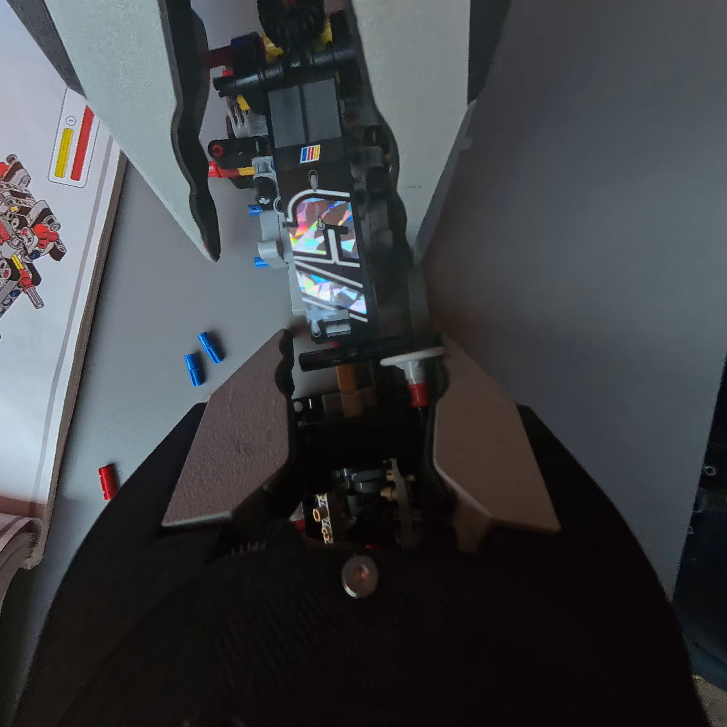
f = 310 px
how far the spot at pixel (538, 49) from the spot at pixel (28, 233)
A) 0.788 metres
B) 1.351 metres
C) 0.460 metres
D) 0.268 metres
D
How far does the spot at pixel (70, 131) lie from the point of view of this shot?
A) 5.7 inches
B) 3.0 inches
A
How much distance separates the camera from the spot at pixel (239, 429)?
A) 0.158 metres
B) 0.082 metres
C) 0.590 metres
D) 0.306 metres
B
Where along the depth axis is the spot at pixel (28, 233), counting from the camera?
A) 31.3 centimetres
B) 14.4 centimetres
B
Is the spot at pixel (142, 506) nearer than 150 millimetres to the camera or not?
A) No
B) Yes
B
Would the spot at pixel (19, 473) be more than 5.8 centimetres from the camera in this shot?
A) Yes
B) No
A
